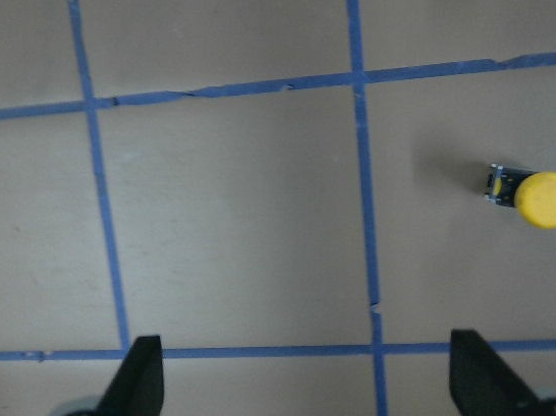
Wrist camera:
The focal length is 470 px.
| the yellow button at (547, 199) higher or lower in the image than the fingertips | Higher |
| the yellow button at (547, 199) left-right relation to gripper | Right |
